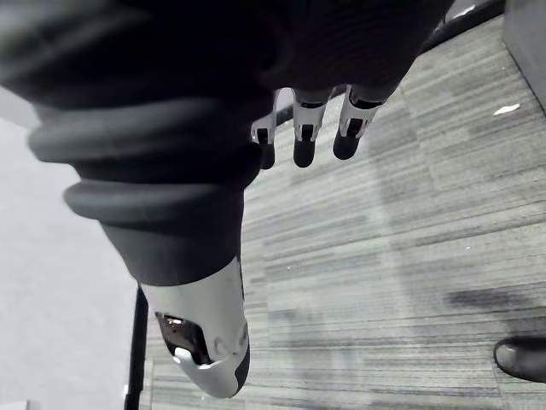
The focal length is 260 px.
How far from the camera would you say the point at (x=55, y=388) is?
26.9 in
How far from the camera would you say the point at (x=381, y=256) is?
22.0 in
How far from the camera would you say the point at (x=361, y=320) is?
21.7 in
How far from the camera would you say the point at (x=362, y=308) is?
21.8 in
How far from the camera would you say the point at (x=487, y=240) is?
18.6 in
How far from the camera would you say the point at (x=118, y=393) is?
31.6 in
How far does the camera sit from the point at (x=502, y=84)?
20.8 in
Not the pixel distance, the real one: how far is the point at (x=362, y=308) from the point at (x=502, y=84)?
21.8 in
